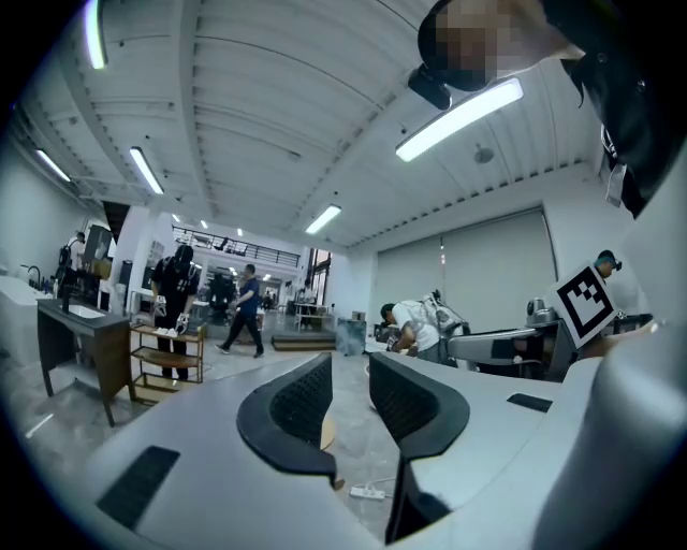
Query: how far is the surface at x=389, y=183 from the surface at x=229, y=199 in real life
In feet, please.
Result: It's about 9.8 feet.
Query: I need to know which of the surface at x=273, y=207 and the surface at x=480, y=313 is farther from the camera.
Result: I think the surface at x=273, y=207.
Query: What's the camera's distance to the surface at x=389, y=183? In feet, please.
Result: It's 7.0 feet away.
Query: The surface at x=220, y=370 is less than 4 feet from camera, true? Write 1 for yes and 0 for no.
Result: 0
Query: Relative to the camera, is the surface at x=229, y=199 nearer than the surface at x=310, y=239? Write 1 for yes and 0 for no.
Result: 1
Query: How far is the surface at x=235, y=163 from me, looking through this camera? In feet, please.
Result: Looks like 5.9 feet.
